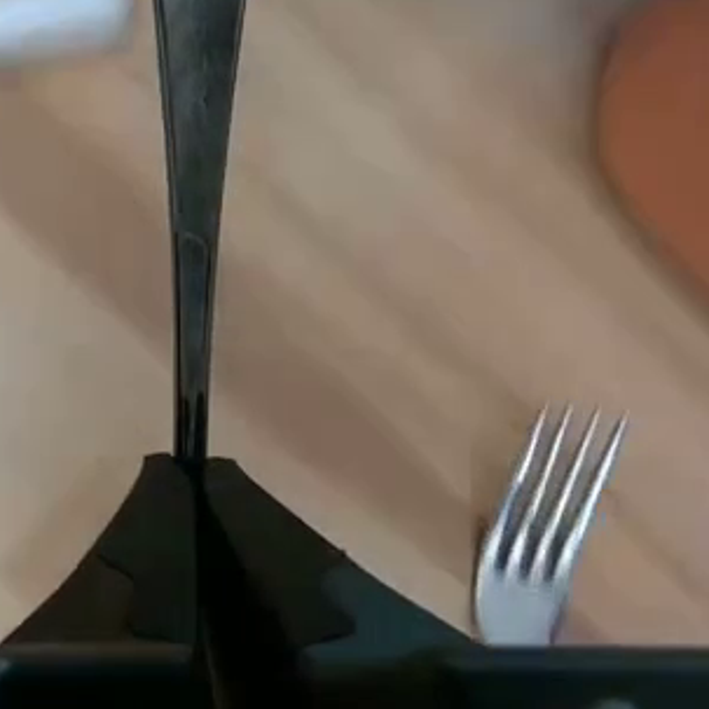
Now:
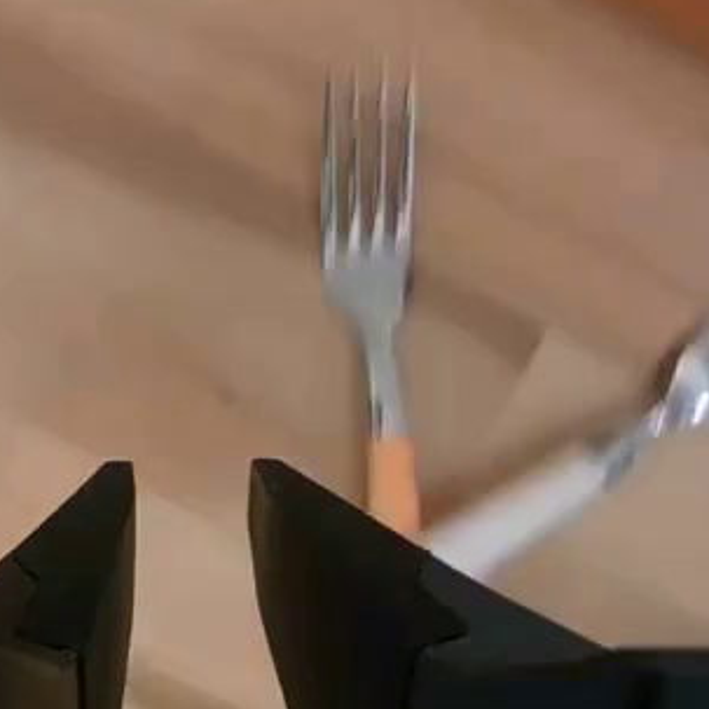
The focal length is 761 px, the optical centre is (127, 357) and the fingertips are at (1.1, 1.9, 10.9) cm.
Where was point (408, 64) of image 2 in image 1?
[622, 412]
